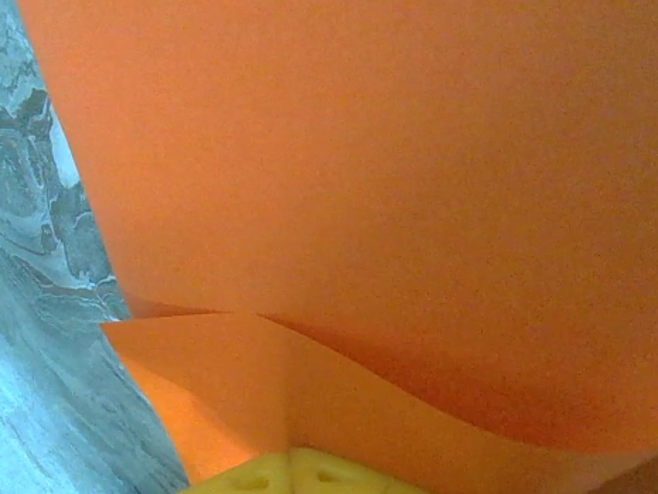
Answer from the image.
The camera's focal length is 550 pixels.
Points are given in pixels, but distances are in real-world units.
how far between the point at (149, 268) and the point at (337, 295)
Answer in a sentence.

The actual distance between the point at (149, 268) and the point at (337, 295) is close to 1.8 inches.

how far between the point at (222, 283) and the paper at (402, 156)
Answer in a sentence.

The actual distance between the point at (222, 283) and the paper at (402, 156) is close to 1.6 inches.

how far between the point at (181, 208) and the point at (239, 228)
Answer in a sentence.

The actual distance between the point at (181, 208) and the point at (239, 228) is close to 0.5 inches.

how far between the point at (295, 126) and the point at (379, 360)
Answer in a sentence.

The actual distance between the point at (295, 126) and the point at (379, 360) is close to 1.2 inches.

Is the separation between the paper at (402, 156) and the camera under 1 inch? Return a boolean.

False

